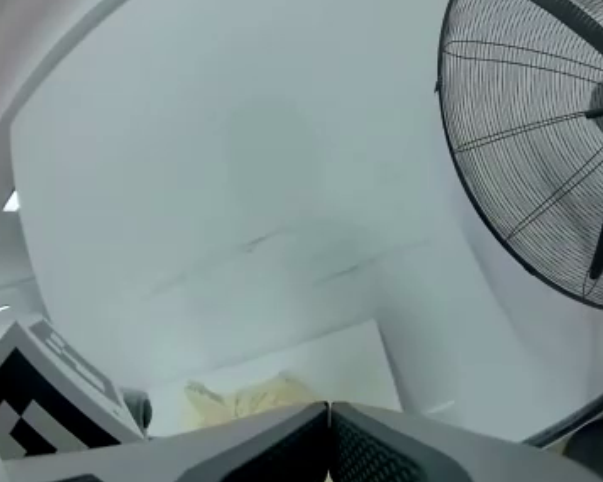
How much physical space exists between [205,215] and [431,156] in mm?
581

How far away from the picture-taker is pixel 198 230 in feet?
2.200

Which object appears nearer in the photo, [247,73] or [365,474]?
[365,474]

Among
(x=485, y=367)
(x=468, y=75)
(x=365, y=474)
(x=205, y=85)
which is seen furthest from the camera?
(x=205, y=85)

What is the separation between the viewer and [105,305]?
0.760m

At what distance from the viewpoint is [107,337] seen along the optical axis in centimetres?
77.1

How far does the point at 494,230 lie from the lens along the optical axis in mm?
407

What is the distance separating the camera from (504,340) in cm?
52.6

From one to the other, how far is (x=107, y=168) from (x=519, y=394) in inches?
57.15

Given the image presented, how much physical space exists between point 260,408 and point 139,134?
0.792 metres

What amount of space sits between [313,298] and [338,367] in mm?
211

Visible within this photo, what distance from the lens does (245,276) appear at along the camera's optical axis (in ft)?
2.137

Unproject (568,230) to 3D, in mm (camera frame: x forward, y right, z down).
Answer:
(332, 492, -37)

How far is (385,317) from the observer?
588 millimetres

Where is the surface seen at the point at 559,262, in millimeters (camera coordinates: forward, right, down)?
(337, 478, 26)

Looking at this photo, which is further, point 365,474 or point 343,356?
point 343,356

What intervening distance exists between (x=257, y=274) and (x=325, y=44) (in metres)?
0.613

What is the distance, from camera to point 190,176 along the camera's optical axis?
66.7cm

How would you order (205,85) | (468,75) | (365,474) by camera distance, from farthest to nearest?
1. (205,85)
2. (468,75)
3. (365,474)

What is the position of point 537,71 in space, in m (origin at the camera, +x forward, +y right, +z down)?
(0.308, 0.404, -0.323)

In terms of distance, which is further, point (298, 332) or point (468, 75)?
point (298, 332)

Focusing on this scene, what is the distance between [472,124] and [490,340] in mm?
538

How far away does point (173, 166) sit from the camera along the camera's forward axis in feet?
2.219
